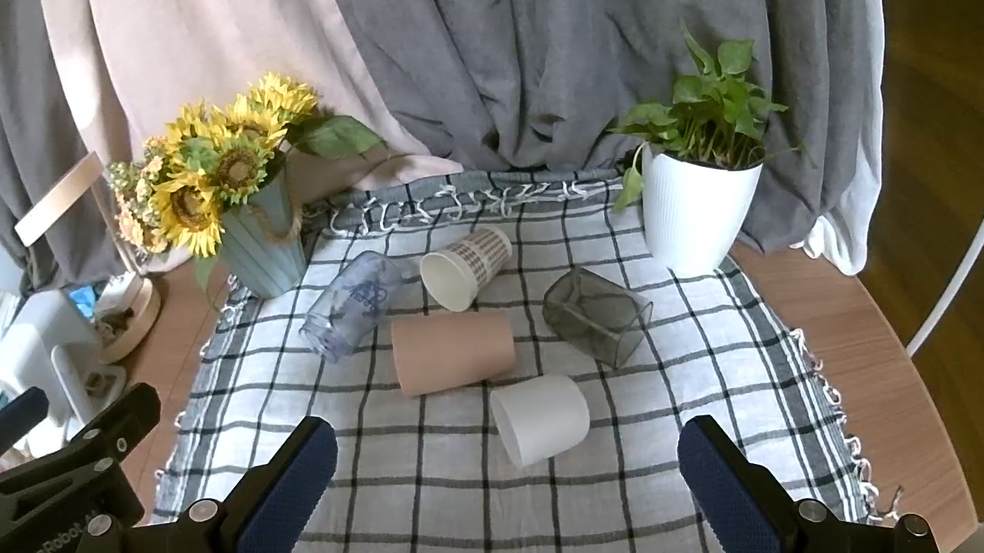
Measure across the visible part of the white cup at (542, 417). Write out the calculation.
Physical span ≈ 6.2 cm
Opposite edges: (528, 380), (556, 454)
Span in the image = √((556 - 528)² + (454 - 380)²) = 79 px
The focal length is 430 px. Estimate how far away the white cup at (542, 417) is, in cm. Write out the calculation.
Distance = focal length · physical span / span in the image = 430 · 6.2 / 79 = 33.7 cm
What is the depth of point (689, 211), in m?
0.422
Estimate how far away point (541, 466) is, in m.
0.345
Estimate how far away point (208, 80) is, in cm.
43.3
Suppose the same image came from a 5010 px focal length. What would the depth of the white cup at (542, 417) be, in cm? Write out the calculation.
Distance = focal length · physical span / span in the image = 5010 · 6.2 / 79 = 393.2 cm
